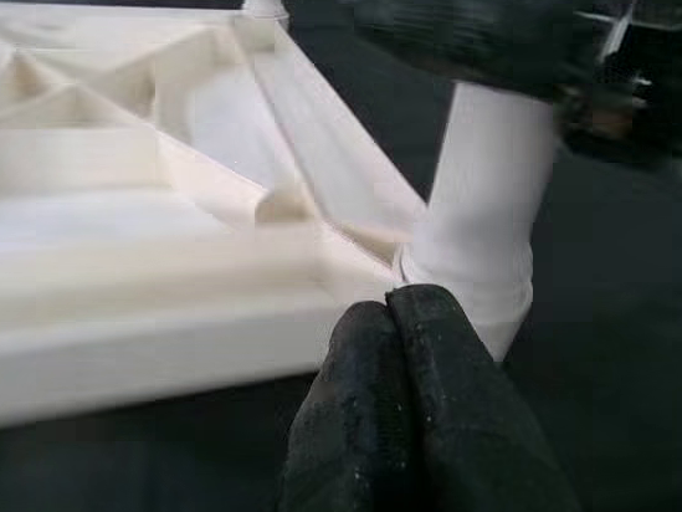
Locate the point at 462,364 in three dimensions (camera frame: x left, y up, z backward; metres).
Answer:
(-0.016, -0.015, -0.068)

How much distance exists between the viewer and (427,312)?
0.080 m

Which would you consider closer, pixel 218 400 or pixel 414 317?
pixel 414 317

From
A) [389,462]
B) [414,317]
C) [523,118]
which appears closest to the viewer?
[389,462]

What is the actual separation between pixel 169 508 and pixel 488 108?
15.0cm

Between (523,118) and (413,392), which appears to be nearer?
(413,392)

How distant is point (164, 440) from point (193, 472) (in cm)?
1.5

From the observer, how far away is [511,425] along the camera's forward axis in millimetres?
60

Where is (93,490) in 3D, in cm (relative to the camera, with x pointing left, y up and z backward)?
(7.4, -7.0, -15.3)

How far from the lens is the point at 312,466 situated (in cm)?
6.0

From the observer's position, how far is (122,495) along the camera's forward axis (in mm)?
152

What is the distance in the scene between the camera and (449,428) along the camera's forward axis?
2.37 inches

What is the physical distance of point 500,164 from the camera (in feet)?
0.503

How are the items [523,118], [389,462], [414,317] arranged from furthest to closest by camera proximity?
[523,118]
[414,317]
[389,462]

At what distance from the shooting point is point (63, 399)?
0.553ft

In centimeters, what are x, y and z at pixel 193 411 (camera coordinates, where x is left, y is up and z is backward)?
(5.0, -5.3, -17.4)

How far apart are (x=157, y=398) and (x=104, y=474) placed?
0.092 ft

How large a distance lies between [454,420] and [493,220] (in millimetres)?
114

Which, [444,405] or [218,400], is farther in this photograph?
[218,400]

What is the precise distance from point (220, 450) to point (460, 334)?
11.9 centimetres

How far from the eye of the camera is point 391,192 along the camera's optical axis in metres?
0.234

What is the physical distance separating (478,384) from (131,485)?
132 mm

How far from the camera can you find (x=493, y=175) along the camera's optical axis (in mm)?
156
